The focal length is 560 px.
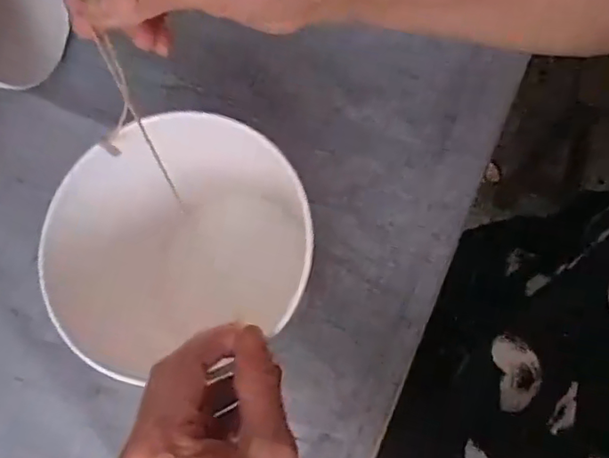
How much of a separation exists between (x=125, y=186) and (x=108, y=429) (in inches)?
7.63

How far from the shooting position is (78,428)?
0.433 meters

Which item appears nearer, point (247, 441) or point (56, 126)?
point (247, 441)

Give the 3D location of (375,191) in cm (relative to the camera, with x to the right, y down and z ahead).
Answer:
(6.2, -3.3, 48.8)

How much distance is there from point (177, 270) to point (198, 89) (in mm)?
178

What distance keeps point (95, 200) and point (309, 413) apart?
224 mm

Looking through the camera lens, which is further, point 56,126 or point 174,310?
point 56,126

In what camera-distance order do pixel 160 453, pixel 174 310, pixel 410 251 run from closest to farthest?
pixel 160 453
pixel 174 310
pixel 410 251

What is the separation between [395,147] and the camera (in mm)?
496

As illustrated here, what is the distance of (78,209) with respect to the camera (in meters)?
0.366

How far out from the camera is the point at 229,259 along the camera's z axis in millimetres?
431

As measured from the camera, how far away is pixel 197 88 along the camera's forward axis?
1.662 feet

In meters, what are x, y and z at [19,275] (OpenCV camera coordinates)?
(-0.238, 0.039, 0.465)

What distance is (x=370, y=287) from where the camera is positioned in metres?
0.461

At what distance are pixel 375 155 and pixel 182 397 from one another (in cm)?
30.2

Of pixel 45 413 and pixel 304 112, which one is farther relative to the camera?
pixel 304 112

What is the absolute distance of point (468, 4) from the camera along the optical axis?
0.316 meters

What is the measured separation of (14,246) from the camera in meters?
0.472

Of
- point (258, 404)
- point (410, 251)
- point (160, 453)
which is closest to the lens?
point (160, 453)

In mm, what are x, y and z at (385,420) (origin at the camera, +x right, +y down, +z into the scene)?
(63, 148, 434)

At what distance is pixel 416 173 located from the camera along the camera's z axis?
1.595 ft

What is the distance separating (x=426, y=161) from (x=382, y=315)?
14.0 centimetres

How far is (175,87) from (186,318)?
210 millimetres
